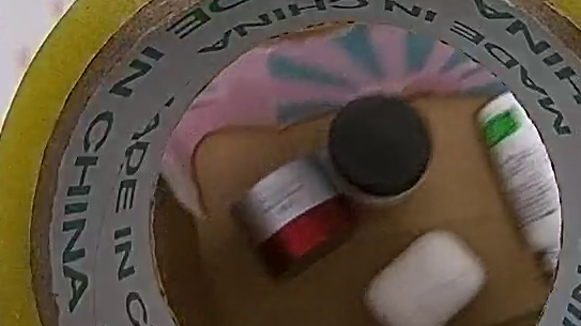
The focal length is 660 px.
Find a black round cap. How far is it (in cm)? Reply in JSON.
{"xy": [379, 142], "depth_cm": 33.9}
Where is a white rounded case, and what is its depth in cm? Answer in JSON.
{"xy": [424, 286], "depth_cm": 33.6}
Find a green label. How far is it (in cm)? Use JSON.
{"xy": [523, 167], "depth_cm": 34.8}
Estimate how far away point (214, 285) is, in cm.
33.8
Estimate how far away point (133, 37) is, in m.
0.081
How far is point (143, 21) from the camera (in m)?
0.080
